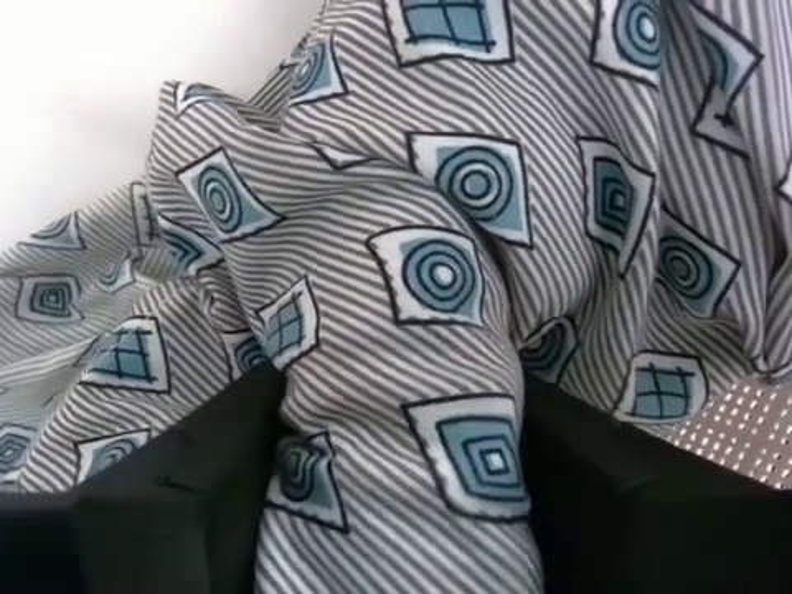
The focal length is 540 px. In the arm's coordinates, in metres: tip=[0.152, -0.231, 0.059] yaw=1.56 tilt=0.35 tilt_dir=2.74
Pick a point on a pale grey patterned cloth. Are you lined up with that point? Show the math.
Pale grey patterned cloth: pixel (443, 246)
Going straight down, the gripper lands at: (393, 388)
Error right in the picture: about 0.000 m
Error up in the picture: about 0.027 m
Picture right, in the arm's axes = (cos(yaw), sin(yaw)) = (cos(1.56), sin(1.56)) = (0.011, 1.000)
Picture up, in the arm's axes = (-sin(yaw), cos(yaw)) = (-1.000, 0.011)
Move = error right * picture right + error up * picture up = 0.000 * (0.011, 1.000) + 0.027 * (-1.000, 0.011) = (-0.027, 0.000) m
New position = tip + move = (0.152, -0.231) + (-0.027, 0.000) = (0.125, -0.231) m
Distance to move = sqrt((-0.027)^2 + 0.000^2) = 0.027 m
Lined up (within 0.02 m)? 0.027 >= 0.02, so no
